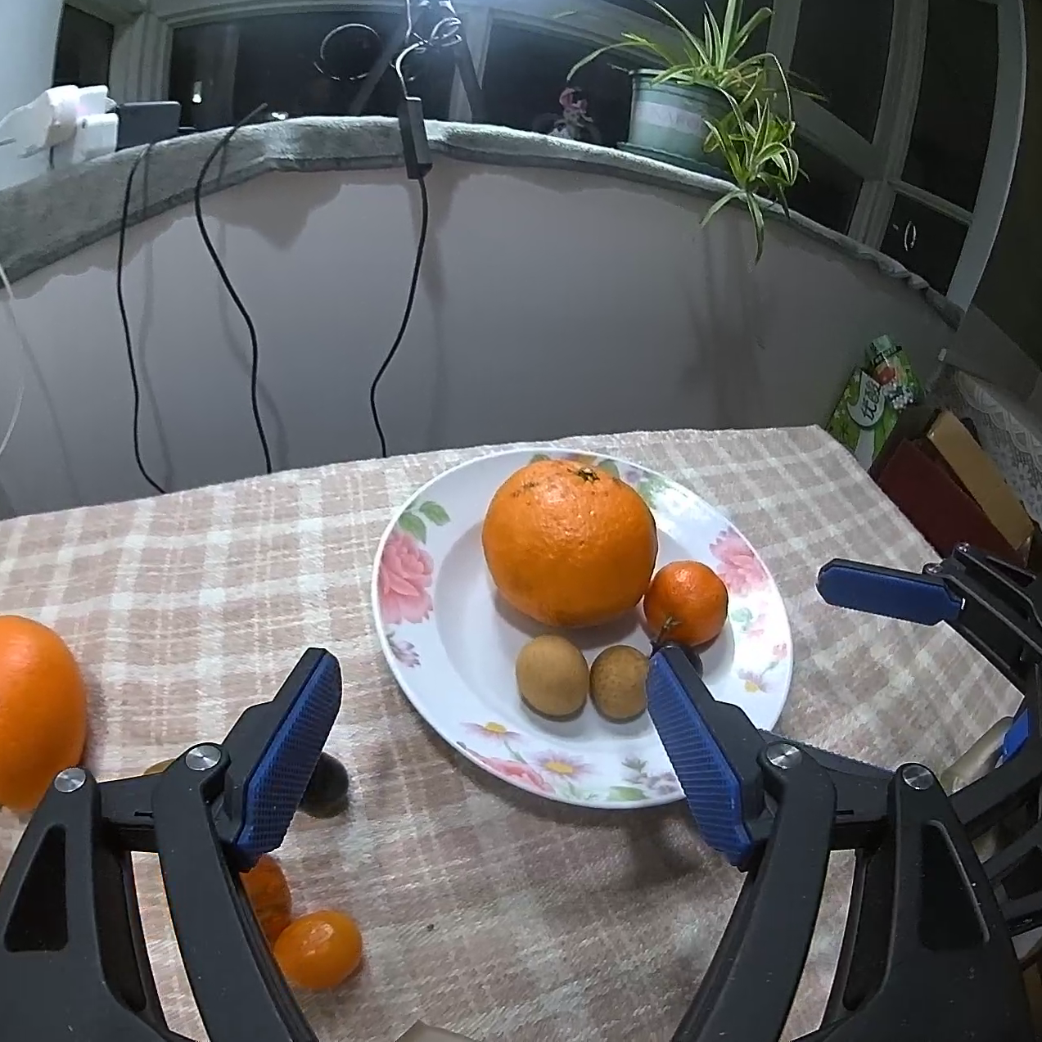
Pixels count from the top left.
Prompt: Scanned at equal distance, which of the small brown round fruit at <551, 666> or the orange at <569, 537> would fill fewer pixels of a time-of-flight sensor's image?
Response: The small brown round fruit.

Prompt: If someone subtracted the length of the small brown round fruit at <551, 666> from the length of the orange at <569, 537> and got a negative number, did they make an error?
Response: Yes.

